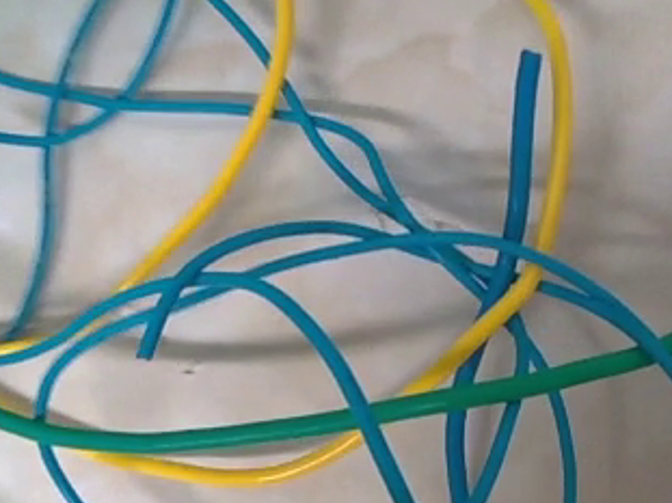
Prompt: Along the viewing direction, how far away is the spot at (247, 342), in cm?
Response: 14.7 centimeters

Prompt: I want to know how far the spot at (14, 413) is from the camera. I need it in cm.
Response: 15.9 centimeters

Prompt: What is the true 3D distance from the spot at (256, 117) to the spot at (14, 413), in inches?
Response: 2.7 inches

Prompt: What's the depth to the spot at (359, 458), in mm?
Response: 139 millimeters

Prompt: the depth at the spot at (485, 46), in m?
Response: 0.139 meters

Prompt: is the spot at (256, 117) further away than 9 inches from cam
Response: No

